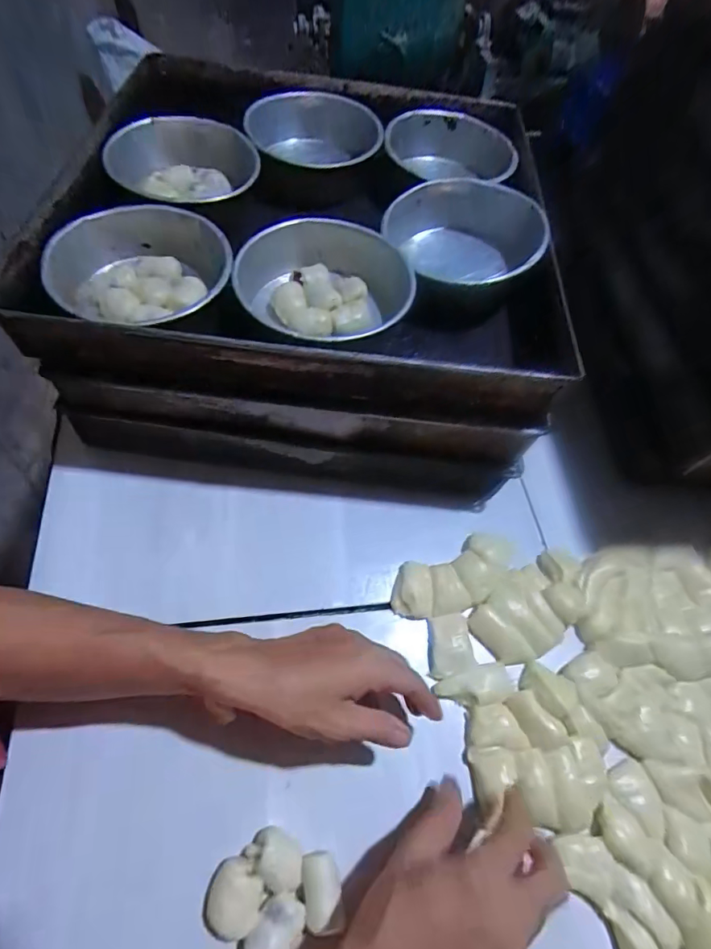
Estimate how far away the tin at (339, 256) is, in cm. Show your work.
Opposite edges: (231, 282), (416, 282)
Actual span: about 17.1 cm
Apparent span = 416 - 231 = 185 px
Focal length: about 460 px
Distance = focal length * actual span / apparent span = 460 * 17.1 / 185 = 42.5 cm
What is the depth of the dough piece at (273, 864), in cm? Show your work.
Opposite edges: (272, 825), (272, 894)
Actual span: about 4.8 cm
Apparent span = 894 - 825 = 69 px
Distance = focal length * actual span / apparent span = 460 * 4.8 / 69 = 32.0 cm
